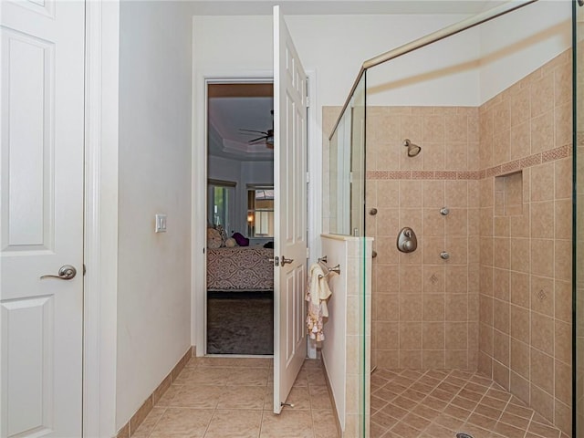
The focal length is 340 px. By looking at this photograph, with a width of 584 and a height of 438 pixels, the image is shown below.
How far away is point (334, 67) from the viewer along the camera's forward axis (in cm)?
281

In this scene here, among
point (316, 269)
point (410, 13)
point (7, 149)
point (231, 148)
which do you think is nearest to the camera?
point (7, 149)

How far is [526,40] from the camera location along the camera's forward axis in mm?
2170

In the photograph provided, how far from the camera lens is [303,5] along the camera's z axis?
106 inches

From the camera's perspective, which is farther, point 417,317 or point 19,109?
point 417,317

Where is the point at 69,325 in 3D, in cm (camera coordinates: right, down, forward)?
(-102, 49, 153)

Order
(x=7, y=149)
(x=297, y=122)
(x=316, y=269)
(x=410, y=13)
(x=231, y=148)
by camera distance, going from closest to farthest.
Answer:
(x=7, y=149) → (x=316, y=269) → (x=297, y=122) → (x=410, y=13) → (x=231, y=148)

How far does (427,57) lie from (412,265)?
1723 mm

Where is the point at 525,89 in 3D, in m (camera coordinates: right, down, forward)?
(1.48, -0.82, 2.12)

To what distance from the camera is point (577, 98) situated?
144cm

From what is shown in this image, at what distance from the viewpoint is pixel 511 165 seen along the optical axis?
2.23 m

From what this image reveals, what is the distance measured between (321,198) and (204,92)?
4.42ft

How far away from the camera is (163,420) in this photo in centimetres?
187

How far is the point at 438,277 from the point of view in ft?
8.57

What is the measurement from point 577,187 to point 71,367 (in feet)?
7.92

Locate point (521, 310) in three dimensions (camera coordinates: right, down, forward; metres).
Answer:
(1.45, 0.58, 2.11)

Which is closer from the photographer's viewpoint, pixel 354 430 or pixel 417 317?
pixel 354 430

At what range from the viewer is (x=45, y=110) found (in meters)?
1.48

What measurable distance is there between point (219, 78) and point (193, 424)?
8.32 ft

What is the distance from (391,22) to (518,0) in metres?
1.48

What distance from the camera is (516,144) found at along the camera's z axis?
2182 millimetres

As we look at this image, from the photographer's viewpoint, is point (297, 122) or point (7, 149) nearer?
point (7, 149)

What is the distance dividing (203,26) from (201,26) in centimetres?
2
